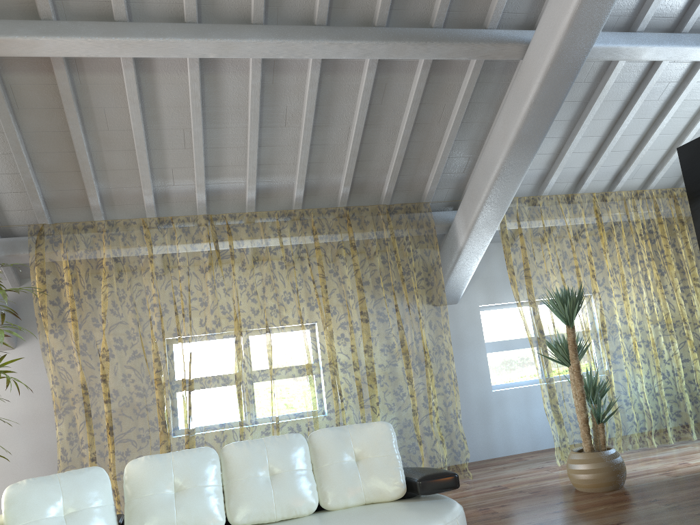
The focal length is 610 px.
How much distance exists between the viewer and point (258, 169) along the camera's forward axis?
516cm

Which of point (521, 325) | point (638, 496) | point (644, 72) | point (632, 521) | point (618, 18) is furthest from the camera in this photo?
point (521, 325)

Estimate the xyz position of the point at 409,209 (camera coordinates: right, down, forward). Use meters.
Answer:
(1.15, -1.02, 11.62)

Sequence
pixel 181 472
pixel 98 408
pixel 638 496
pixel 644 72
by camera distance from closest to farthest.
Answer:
pixel 181 472, pixel 638 496, pixel 644 72, pixel 98 408

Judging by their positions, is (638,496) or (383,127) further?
(383,127)

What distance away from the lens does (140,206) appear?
5207 millimetres

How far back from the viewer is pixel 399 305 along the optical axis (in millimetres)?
11091

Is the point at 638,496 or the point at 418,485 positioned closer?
the point at 418,485

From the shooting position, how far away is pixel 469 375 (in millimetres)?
6464

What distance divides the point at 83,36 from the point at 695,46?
4471 millimetres

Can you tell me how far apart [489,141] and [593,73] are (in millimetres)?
1069

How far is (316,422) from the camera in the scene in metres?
14.3

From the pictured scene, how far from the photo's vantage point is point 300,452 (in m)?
3.28

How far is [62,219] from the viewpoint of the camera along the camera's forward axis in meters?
5.14

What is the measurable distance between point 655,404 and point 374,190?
915 centimetres

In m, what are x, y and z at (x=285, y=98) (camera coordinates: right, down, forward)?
(-0.49, -1.25, 4.63)

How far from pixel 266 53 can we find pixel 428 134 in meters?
1.79

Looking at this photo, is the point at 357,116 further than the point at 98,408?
No

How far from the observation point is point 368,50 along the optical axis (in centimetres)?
414

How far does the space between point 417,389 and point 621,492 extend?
6.25 m

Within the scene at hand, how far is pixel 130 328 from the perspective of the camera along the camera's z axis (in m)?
10.9

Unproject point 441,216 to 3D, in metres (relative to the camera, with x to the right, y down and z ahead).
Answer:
(0.91, -0.46, 6.00)

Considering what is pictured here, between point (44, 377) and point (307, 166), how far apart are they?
10.1ft
